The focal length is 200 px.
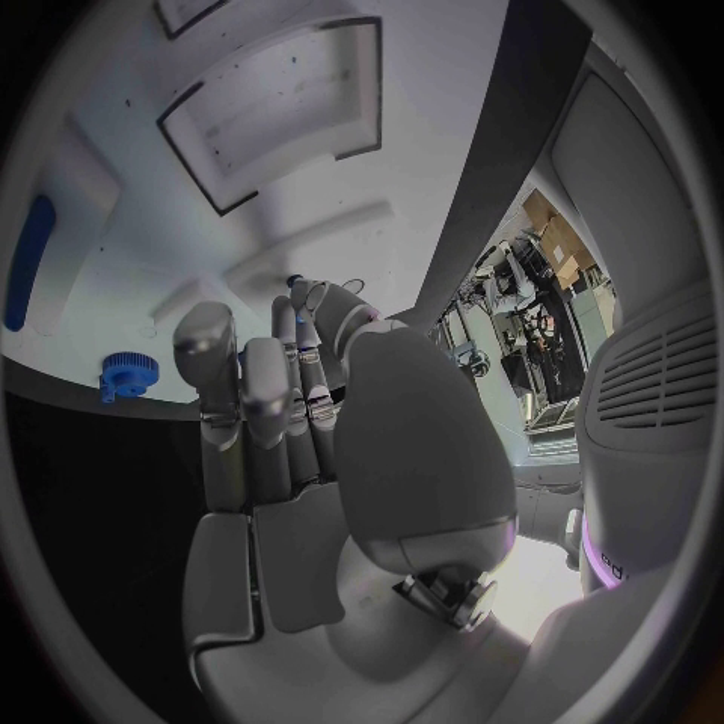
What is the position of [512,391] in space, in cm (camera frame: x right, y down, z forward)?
(258.6, 39.9, 278.7)

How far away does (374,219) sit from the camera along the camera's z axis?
0.114 meters

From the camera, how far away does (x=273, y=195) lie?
82mm

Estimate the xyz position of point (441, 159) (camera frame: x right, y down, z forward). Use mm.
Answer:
(48, -93, 88)

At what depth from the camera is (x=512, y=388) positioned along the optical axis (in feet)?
9.137

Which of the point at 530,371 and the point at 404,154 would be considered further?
the point at 530,371

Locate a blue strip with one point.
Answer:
(27, 261)

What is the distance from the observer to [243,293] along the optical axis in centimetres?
12.5

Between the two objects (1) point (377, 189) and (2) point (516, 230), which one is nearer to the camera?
(1) point (377, 189)

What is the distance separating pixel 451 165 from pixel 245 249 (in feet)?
0.429

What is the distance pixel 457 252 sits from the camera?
7.38 inches

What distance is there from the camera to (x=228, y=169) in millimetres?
49

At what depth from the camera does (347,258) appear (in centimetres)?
13.5

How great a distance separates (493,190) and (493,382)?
348.7cm

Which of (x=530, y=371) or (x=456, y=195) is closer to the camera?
(x=456, y=195)

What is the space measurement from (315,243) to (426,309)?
23.3 centimetres

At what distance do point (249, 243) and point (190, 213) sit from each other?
37mm

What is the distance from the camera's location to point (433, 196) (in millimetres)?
113
